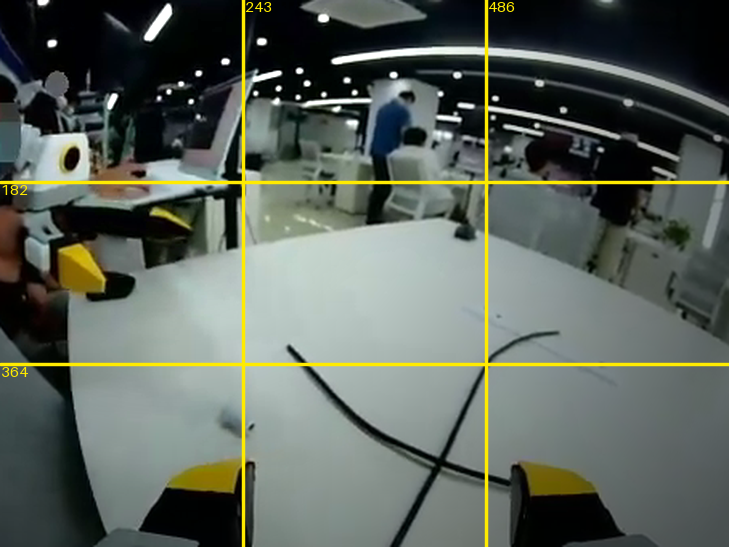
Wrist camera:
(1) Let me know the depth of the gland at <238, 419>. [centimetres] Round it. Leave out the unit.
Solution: 28
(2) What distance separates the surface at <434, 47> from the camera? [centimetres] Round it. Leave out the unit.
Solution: 383
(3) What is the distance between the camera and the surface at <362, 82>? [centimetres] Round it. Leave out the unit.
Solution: 567
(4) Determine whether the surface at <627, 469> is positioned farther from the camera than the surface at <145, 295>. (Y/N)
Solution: N
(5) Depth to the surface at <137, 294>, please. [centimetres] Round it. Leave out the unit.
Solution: 48
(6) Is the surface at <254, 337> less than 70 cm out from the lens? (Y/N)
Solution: Y
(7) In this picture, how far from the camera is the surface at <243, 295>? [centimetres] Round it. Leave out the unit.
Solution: 52
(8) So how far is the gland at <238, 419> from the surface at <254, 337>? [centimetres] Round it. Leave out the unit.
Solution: 15
